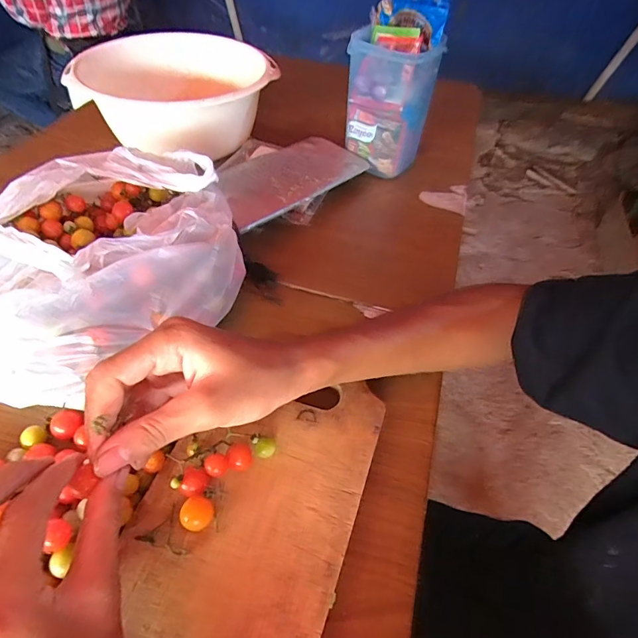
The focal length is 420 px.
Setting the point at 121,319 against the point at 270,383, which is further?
the point at 121,319

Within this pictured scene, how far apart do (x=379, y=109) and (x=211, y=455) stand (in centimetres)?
43.9

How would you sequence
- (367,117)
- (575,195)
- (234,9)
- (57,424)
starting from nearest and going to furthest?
1. (57,424)
2. (367,117)
3. (575,195)
4. (234,9)

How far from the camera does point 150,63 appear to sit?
0.597 meters

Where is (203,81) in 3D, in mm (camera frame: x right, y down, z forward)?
(-175, -361, 634)

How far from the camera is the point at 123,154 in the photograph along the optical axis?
40.8 cm

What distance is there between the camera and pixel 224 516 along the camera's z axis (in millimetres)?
272

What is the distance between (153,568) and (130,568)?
0.043 feet

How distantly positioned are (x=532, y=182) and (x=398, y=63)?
74.85 inches

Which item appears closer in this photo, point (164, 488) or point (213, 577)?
point (213, 577)

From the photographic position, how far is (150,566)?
251 millimetres

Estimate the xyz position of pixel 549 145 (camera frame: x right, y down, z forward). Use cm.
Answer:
(119.9, -90.2, 216.9)

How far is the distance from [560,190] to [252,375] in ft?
7.318

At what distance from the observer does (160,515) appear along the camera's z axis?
10.59 inches

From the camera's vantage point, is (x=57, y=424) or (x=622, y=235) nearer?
(x=57, y=424)

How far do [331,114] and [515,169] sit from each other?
1800 millimetres

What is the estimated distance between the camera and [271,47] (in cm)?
246.6

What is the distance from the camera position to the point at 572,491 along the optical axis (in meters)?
1.051

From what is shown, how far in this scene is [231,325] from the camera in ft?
1.279

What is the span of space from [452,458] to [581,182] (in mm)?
1677

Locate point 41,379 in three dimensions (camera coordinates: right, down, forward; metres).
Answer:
(-0.202, 0.044, 0.303)

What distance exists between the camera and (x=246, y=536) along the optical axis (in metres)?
0.266

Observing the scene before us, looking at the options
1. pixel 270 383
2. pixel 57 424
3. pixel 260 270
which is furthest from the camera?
pixel 260 270
